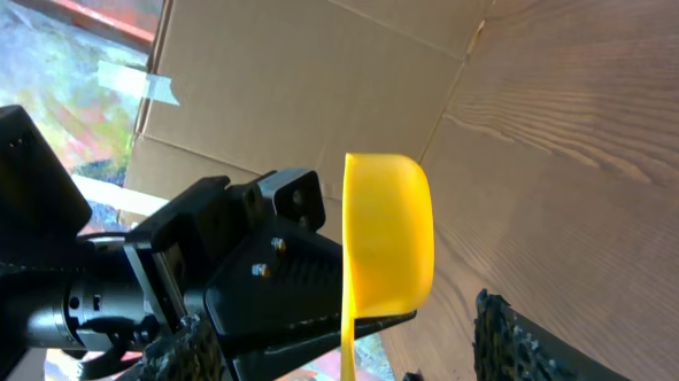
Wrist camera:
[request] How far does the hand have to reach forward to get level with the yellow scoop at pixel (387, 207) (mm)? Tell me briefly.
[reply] Approx. 36 millimetres.
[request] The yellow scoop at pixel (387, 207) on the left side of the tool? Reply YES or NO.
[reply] NO.
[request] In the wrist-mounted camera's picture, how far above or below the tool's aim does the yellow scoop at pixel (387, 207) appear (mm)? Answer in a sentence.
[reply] It's 21 millimetres up.
